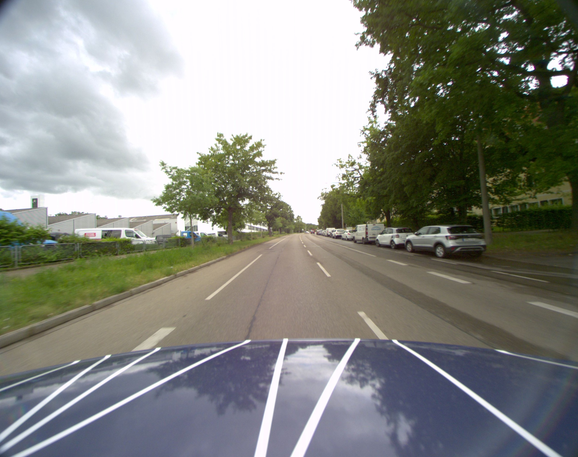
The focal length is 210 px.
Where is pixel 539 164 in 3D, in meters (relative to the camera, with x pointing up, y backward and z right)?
(2.99, -10.22, 11.76)

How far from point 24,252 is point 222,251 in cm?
917

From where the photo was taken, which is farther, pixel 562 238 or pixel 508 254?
pixel 562 238

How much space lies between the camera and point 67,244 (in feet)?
35.3

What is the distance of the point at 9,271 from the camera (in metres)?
8.25

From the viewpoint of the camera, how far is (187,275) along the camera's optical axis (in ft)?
26.7

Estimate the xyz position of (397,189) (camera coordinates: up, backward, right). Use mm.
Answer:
(3225, -17858, 9032)

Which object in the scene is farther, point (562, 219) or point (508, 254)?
point (562, 219)

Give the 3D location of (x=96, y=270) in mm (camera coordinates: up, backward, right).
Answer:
(-1562, -7836, -7221)

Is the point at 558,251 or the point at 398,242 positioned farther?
the point at 398,242

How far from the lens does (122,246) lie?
45.6 feet

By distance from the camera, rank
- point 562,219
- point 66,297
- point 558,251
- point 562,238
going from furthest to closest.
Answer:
1. point 562,219
2. point 562,238
3. point 558,251
4. point 66,297

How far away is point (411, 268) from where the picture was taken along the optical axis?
29.5ft

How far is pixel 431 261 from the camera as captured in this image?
10.3 metres

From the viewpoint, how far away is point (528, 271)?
298 inches

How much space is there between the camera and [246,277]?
7.83m

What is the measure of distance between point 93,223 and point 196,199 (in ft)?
172

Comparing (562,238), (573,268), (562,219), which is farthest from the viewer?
(562,219)

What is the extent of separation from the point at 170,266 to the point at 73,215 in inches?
2375

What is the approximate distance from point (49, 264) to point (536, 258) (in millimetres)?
21630

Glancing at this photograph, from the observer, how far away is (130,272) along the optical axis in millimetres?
7400

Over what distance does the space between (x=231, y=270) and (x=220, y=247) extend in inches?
325

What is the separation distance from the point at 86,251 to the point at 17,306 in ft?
30.4
